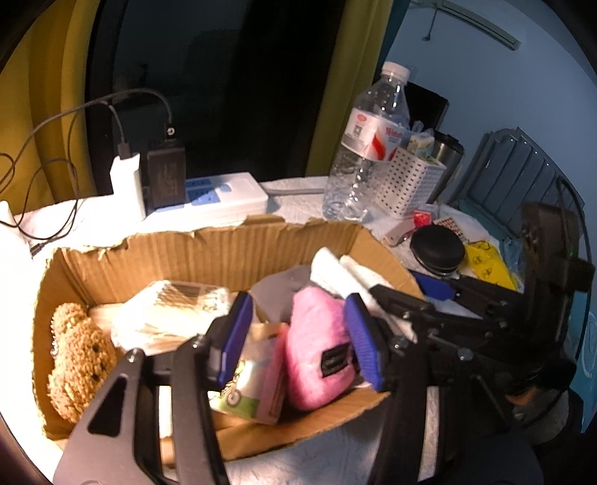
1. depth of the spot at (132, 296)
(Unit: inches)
about 5.7 in
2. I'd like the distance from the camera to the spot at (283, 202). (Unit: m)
about 0.320 m
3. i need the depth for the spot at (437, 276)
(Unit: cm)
about 27.3 cm
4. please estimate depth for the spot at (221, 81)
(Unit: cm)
about 51.7 cm
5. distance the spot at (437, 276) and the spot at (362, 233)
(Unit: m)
about 0.161 m
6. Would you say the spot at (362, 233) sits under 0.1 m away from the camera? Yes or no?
no
